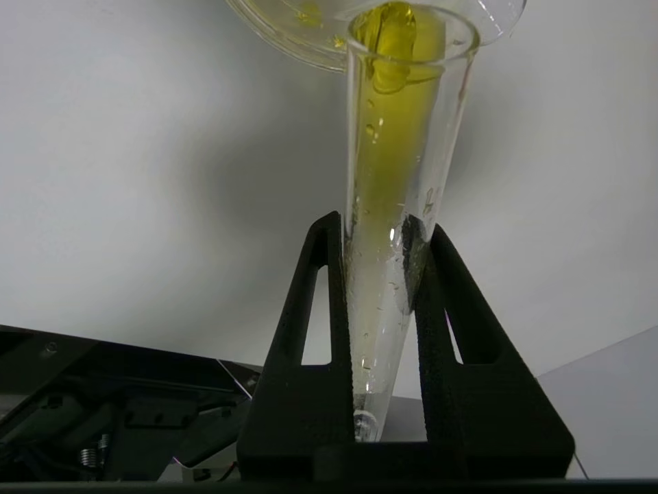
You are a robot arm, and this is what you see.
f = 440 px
How far does the camera sit from the spot at pixel (x=35, y=174)? [cm]
=> 16.9
How far does the camera sit from the spot at pixel (x=630, y=25)? [cm]
=> 18.3
How far does the camera sit from the spot at pixel (x=500, y=125)? [cm]
=> 21.3
How far does the camera sit from the spot at pixel (x=536, y=277)? [cm]
=> 37.6
How far does the camera sit from the spot at pixel (x=595, y=175)? [cm]
=> 27.0
How far does the camera sit from the spot at pixel (x=229, y=42)? [cm]
=> 14.8
